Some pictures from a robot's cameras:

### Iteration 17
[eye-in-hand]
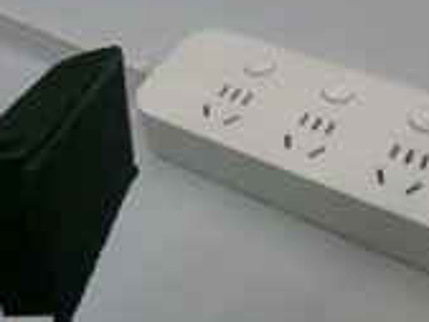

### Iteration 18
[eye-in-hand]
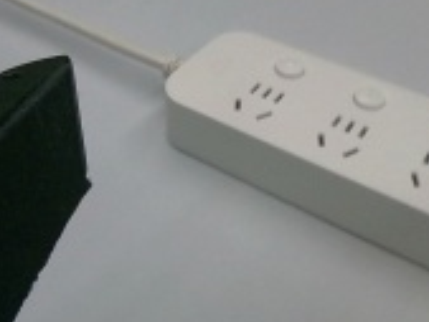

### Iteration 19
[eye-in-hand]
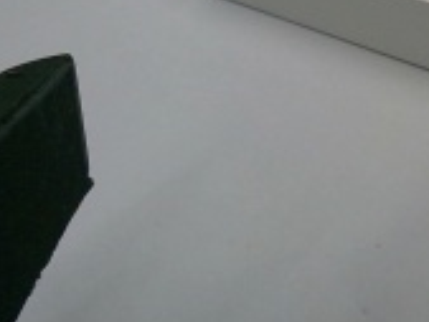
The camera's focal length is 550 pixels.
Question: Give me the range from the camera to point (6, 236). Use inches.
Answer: 3.1 inches from the camera.

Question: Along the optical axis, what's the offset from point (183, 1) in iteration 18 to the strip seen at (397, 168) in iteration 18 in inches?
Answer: -6.0 inches.

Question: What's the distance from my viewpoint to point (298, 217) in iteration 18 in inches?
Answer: 9.6 inches.

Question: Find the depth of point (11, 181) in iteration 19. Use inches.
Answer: The depth is 3.1 inches.

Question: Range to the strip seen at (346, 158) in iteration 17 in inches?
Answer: Close to 8.9 inches.

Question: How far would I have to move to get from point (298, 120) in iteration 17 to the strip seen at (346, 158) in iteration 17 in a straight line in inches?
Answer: My estimate is 1.2 inches.

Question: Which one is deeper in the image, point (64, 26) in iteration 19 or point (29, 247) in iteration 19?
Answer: Point (64, 26) in iteration 19 is the farther one.

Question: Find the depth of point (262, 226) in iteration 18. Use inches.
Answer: 9.5 inches.

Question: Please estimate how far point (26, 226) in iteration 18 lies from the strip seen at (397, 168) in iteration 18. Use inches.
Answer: The distance is about 6.7 inches.

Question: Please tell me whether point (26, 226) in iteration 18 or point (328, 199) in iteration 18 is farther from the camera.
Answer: That would be point (328, 199) in iteration 18.

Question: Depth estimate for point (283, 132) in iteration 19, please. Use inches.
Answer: Depth: 7.9 inches.

